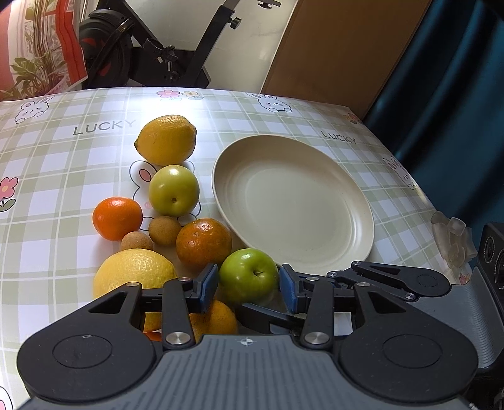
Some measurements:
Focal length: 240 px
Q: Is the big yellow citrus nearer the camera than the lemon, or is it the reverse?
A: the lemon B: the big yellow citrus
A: B
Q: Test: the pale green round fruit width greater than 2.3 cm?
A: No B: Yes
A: B
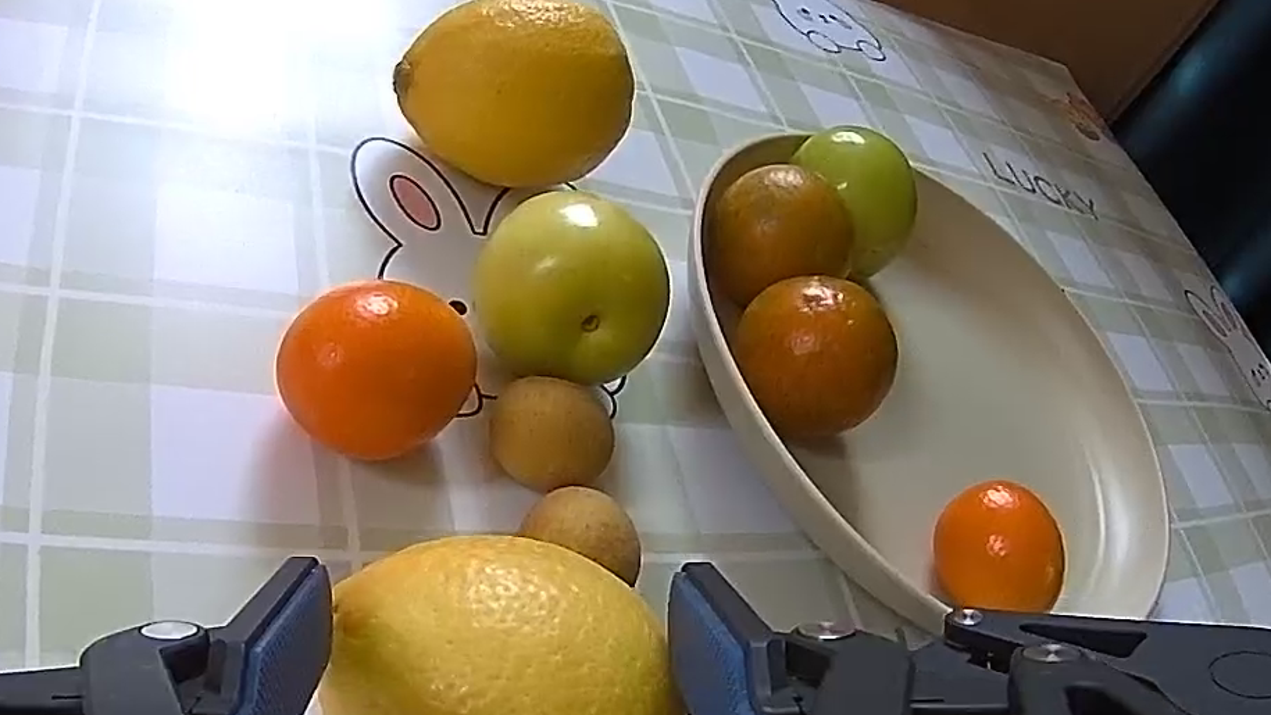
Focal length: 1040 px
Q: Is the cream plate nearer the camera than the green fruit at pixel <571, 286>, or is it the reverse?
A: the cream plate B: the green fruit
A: B
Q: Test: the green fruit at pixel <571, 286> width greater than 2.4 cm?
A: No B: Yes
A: B
